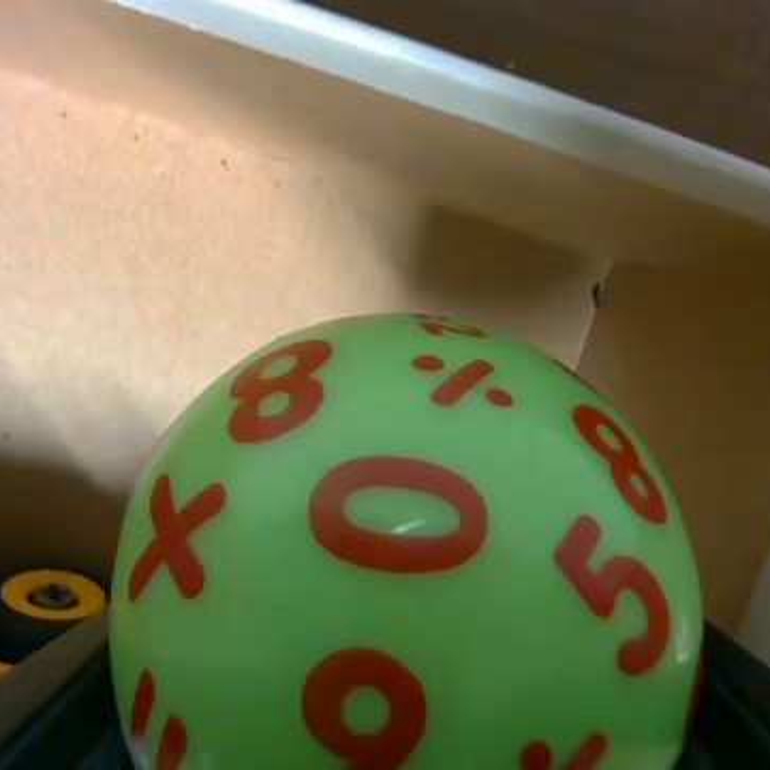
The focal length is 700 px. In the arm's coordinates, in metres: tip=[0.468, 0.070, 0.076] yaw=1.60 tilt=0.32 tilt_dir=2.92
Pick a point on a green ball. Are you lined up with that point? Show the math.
Green ball: at (405, 580)
Spot straight below the gripper: (375, 478)
Offset right in the image ≈ -0.002 m
Offset up in the image ≈ 0.021 m (measured in the arm's xy plane; from this camera angle, the point appears below the landing spot)
Image right, in the arm's axes = (cos(yaw), sin(yaw)) = (cos(1.60), sin(1.60)) = (-0.029, 1.000)
Image up, in the arm's axes = (-sin(yaw), cos(yaw)) = (-1.000, -0.029)
Move = offset right × image right + offset up × image up = -0.002 × (-0.029, 1.000) + 0.021 × (-1.000, -0.029) = (-0.021, -0.003) m
New position = tip + move = (0.468, 0.070) + (-0.021, -0.003) = (0.447, 0.067) m
Distance to move = √((-0.021)² + (-0.003)²) = 0.021 m
Lined up (within 0.02 m)? 0.021 ≥ 0.02, so no
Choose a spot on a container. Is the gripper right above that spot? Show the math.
Container: at (63, 191)
Spot straight below the gripper: (375, 478)
Offset right in the image ≈ -0.075 m
Offset up in the image ≈ 0.070 m
Image right, in the arm's axes = (cos(yaw), sin(yaw)) = (cos(1.60), sin(1.60)) = (-0.029, 1.000)
Image up, in the arm's axes = (-sin(yaw), cos(yaw)) = (-1.000, -0.029)
Move = offset right × image right + offset up × image up = -0.075 × (-0.029, 1.000) + 0.070 × (-1.000, -0.029) = (-0.068, -0.077) m
New position = tip + move = (0.468, 0.070) + (-0.068, -0.077) = (0.400, -0.007) m
Distance to move = √((-0.068)² + (-0.077)²) = 0.103 m
Lined up (within 0.02 m)? 0.103 ≥ 0.02, so no
